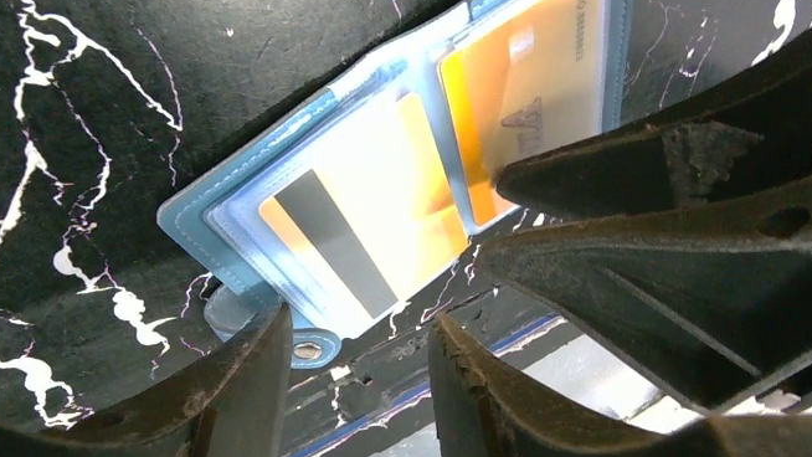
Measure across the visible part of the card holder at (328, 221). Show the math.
True size ≈ 15.8 cm
Opposite edges: (233, 291), (627, 1)
Size in the image = sqrt((627 - 233)^2 + (291 - 1)^2) = 489 px
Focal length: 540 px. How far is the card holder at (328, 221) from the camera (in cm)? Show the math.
Depth = focal length * true size / size in the image = 540 * 15.8 / 489 = 17.4 cm
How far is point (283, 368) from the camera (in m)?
0.130
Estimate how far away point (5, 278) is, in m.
0.134
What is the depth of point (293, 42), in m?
0.133
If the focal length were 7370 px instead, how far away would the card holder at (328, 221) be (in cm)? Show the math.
Depth = focal length * true size / size in the image = 7370 * 15.8 / 489 = 238.1 cm
